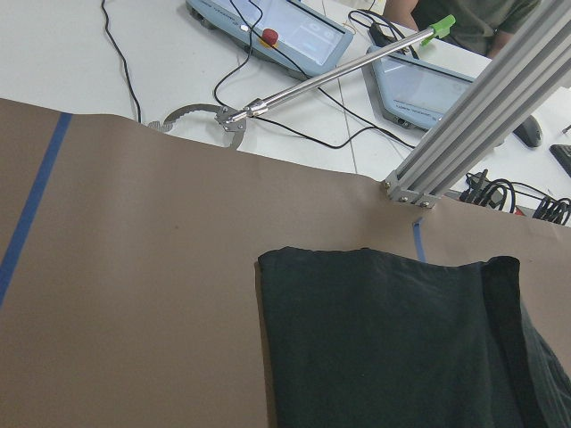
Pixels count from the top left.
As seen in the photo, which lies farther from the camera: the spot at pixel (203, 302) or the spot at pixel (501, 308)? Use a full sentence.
Of the two, the spot at pixel (203, 302) and the spot at pixel (501, 308), the farther is the spot at pixel (501, 308).

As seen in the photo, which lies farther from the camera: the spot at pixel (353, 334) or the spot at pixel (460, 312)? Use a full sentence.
Of the two, the spot at pixel (353, 334) and the spot at pixel (460, 312), the farther is the spot at pixel (460, 312).

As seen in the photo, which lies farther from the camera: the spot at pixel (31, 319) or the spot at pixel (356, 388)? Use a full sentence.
Of the two, the spot at pixel (31, 319) and the spot at pixel (356, 388), the farther is the spot at pixel (356, 388).

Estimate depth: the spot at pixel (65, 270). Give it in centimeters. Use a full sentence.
From where the picture was taken, the spot at pixel (65, 270) is about 32.3 cm away.

